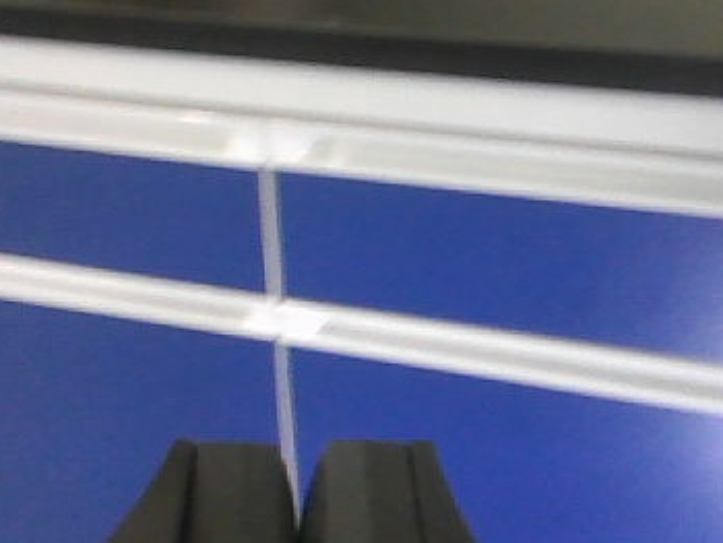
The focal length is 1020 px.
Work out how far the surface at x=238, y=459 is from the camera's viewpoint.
11.1 centimeters

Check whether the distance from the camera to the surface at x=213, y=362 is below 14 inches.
no

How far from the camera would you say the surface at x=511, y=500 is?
67.9 centimeters

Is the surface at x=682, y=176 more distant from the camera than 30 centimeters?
yes

